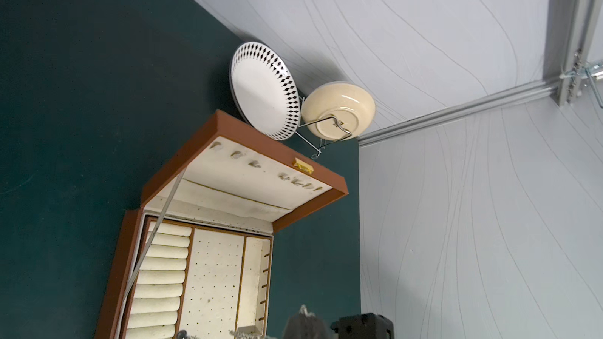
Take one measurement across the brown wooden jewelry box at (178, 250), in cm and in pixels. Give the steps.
Physical size ~ 25.1 cm
Endpoints: (123, 218), (268, 303)
Apparent size = sqrt((268 - 123)**2 + (303 - 218)**2) = 168 px
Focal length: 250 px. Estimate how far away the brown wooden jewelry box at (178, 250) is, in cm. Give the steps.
Distance = focal length * physical size / apparent size = 250 * 25.1 / 168 = 37.4 cm
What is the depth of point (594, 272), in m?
0.537
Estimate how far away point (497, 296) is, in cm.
62.9
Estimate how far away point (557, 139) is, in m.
0.629
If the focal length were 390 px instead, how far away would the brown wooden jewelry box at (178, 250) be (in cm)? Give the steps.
Distance = focal length * physical size / apparent size = 390 * 25.1 / 168 = 58.3 cm
